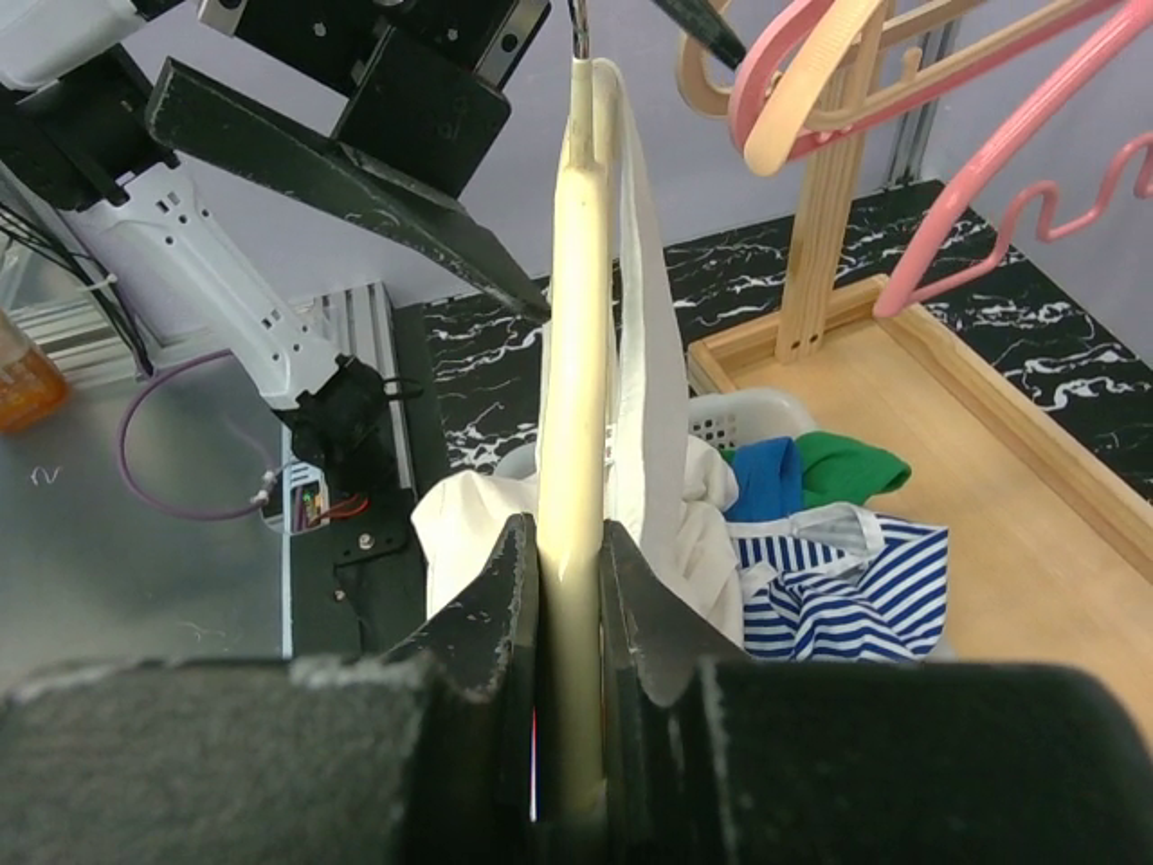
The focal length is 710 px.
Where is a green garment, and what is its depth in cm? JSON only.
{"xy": [847, 469], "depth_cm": 52.0}
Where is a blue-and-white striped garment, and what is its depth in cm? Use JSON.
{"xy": [858, 593], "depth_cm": 44.2}
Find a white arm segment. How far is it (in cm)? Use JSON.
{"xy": [170, 229], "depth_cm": 49.0}
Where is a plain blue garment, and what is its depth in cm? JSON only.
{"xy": [766, 467], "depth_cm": 53.6}
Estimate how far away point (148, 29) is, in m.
0.64
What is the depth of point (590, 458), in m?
0.13
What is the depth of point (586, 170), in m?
0.16
